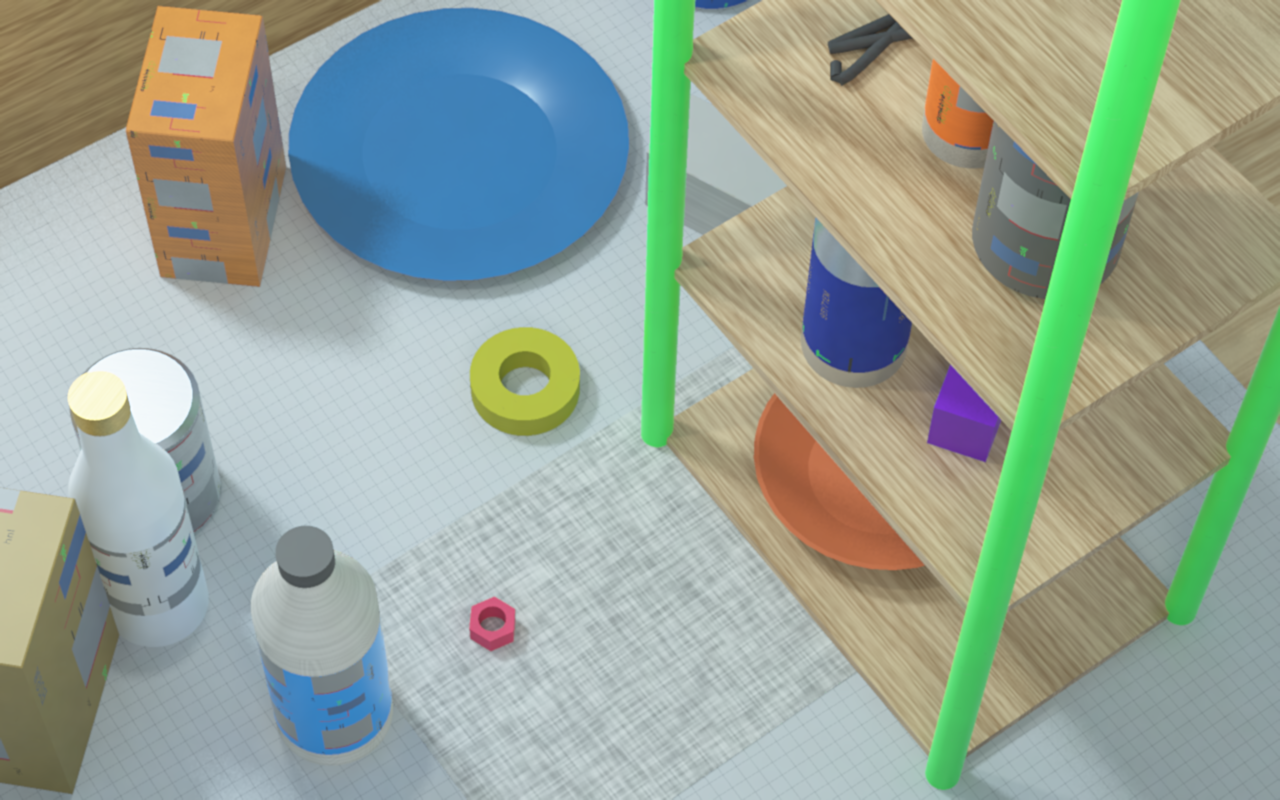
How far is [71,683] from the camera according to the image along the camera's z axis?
59.14 inches

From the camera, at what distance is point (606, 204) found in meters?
1.742

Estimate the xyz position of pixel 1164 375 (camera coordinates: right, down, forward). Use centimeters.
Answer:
(28.4, -1.3, 147.5)

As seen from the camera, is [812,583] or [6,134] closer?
[812,583]

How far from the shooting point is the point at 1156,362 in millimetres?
1265

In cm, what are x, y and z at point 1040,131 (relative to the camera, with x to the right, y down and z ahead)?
(16.3, -10.9, 110.6)

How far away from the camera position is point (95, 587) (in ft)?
4.997

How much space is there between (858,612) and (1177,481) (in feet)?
0.779

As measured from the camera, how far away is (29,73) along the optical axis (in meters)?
1.909

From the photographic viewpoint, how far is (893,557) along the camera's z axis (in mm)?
1599

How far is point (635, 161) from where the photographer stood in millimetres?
1780

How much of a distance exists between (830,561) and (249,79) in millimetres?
449

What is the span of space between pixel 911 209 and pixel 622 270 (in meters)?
0.450

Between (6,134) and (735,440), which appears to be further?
(6,134)

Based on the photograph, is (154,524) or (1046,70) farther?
(154,524)

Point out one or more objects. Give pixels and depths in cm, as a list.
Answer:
- box (207,145): 159.9 cm

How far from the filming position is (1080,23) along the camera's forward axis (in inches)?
44.71

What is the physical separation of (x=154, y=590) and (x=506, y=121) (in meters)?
0.430
